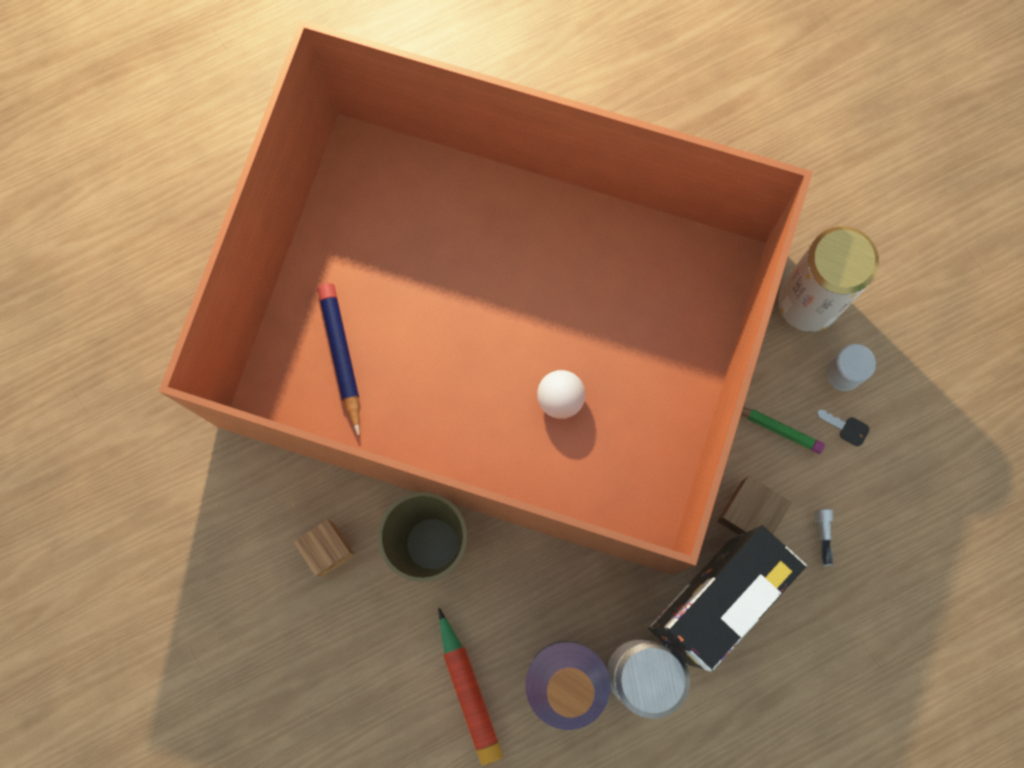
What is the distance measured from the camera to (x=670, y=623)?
0.89 metres

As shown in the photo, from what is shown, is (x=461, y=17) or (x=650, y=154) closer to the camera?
(x=650, y=154)

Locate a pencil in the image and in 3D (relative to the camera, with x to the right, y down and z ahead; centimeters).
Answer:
(783,430), at (22.5, 3.9, 106.0)

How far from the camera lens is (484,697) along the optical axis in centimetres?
103.5

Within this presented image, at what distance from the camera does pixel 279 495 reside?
1.07m

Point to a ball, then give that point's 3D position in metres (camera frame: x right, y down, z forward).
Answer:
[561, 394], at (0.040, 0.009, 1.037)

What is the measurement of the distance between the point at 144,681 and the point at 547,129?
0.55 m

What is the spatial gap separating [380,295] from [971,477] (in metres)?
0.52

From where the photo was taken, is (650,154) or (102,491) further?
(102,491)

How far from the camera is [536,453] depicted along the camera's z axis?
3.503ft

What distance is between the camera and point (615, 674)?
0.91 metres

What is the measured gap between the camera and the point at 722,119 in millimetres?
1122

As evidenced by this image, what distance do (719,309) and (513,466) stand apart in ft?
0.72

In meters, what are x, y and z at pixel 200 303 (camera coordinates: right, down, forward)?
(-0.227, -0.059, 0.929)

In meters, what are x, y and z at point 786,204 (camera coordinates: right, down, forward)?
(0.214, -0.140, 0.998)

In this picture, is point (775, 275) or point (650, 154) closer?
point (775, 275)

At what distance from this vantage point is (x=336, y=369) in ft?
3.52

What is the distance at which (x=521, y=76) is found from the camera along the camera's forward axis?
3.719 feet

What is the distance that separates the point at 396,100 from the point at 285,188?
11.6 cm
